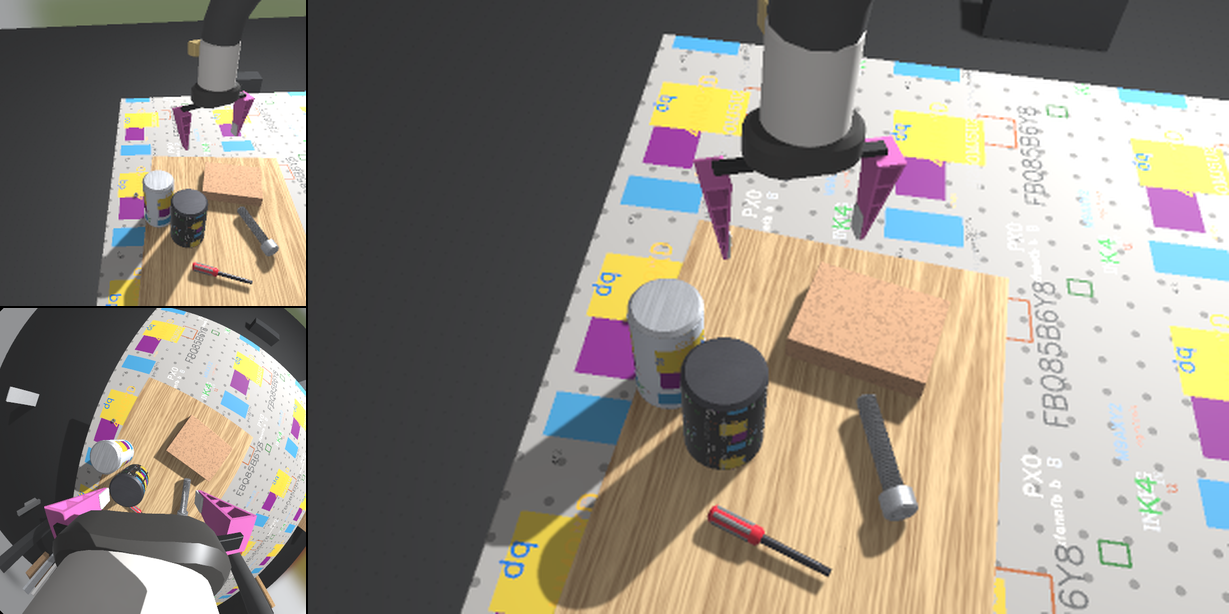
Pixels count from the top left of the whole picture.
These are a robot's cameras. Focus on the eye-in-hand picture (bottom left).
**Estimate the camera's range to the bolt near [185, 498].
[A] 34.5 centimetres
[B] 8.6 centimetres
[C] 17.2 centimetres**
A

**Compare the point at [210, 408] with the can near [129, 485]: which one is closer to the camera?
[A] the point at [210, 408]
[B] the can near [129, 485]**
B

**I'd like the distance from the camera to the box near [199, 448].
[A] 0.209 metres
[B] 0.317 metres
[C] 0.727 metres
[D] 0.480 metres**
B

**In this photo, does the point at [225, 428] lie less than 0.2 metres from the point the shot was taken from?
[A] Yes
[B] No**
B

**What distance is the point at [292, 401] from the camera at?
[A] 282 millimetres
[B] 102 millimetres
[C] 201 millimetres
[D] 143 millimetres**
A

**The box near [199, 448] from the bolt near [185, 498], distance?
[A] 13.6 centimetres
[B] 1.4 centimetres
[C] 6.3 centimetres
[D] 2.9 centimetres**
A

